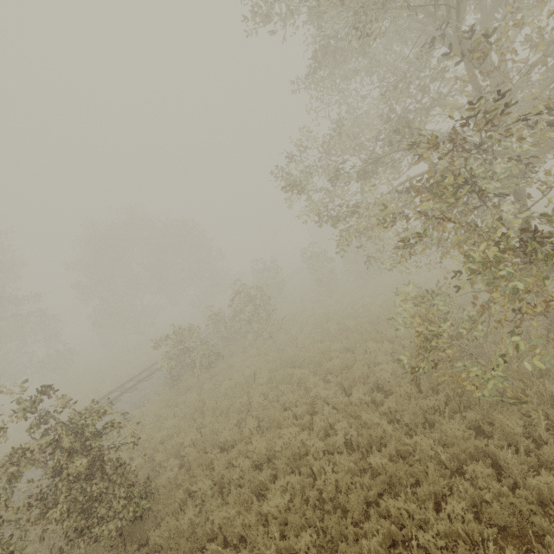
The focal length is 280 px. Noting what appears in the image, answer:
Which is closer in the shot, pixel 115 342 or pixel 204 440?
pixel 204 440

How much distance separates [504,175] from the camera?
539cm

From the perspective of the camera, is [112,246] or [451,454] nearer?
[451,454]

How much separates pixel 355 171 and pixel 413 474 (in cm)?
799

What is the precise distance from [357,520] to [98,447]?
624 centimetres

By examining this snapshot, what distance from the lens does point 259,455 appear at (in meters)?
8.00

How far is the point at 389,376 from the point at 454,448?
3.18m

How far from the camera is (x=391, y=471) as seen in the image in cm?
574

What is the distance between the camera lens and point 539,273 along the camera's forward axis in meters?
3.92

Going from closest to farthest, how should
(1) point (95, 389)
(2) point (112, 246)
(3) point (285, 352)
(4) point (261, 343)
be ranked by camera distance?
(3) point (285, 352), (4) point (261, 343), (1) point (95, 389), (2) point (112, 246)

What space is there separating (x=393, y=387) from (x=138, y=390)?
13.9 m

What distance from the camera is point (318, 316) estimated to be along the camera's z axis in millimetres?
17203

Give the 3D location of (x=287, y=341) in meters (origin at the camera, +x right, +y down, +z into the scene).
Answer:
(0.62, 3.68, 15.80)

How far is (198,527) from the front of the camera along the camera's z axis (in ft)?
20.6

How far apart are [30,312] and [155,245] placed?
1334 centimetres

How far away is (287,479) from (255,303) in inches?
470

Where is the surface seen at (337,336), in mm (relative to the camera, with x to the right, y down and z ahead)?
(2859, 2818, 13164)

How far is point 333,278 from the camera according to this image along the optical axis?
21656 millimetres

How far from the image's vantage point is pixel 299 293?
82.1 feet

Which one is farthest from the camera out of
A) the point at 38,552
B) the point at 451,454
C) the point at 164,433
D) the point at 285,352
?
the point at 285,352

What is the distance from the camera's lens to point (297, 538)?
5688mm

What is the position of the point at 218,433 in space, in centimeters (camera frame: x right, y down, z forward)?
(-202, 541, 959)

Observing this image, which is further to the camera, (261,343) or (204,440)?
(261,343)
